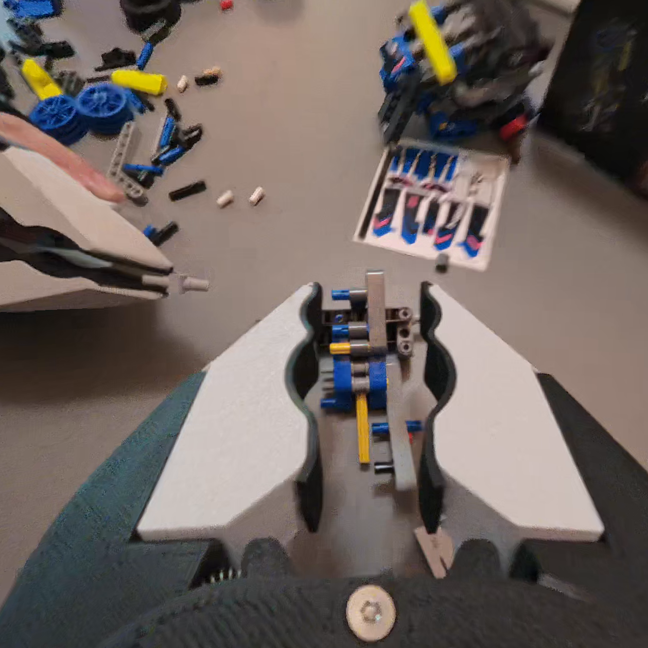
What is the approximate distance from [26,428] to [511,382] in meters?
0.245

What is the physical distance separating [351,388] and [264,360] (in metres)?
0.094

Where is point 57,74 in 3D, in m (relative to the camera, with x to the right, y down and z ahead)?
(-0.190, -0.182, 0.329)

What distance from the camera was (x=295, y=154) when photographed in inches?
10.95

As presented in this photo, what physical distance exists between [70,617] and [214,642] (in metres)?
0.021

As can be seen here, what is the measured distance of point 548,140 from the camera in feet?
0.829

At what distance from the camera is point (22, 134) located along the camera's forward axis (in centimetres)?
20.3

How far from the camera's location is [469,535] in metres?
0.068

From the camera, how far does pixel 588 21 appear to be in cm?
18.8

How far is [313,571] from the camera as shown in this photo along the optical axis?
18.5 cm

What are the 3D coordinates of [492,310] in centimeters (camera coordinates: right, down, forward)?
(9.4, -0.7, 21.6)

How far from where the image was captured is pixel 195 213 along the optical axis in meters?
0.271

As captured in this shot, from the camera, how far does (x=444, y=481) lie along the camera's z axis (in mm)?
68

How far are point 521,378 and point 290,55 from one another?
319mm

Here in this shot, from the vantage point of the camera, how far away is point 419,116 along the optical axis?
10.87 inches

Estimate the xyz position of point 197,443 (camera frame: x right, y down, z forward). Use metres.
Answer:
(-0.022, 0.022, 0.079)
